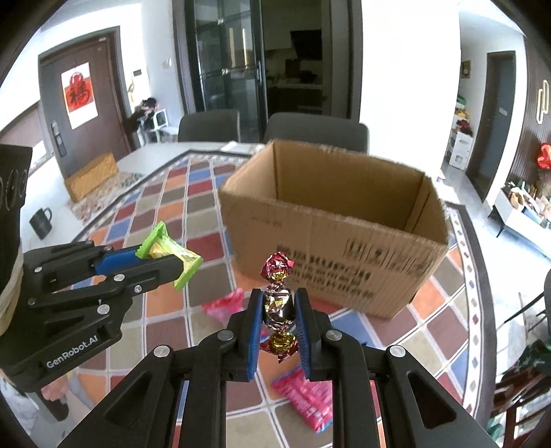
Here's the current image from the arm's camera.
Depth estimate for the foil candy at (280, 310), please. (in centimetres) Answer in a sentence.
Seen from the camera, the foil candy at (280, 310) lies at a depth of 10.3 centimetres.
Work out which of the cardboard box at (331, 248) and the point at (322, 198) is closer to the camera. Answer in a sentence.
In the comparison between the cardboard box at (331, 248) and the point at (322, 198), the closer to the camera is the cardboard box at (331, 248).
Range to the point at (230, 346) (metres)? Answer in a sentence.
From the viewpoint of this photo, the point at (230, 346) is 0.069 metres away.
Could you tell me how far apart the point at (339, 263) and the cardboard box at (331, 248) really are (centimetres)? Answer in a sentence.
The 3D distance between the point at (339, 263) and the cardboard box at (331, 248) comes to 2.1 centimetres.
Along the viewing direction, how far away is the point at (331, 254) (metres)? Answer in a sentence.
The z-distance from the camera to the point at (331, 254) is 0.197 metres.
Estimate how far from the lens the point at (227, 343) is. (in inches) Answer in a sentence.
The point at (227, 343) sits 2.7 inches from the camera.
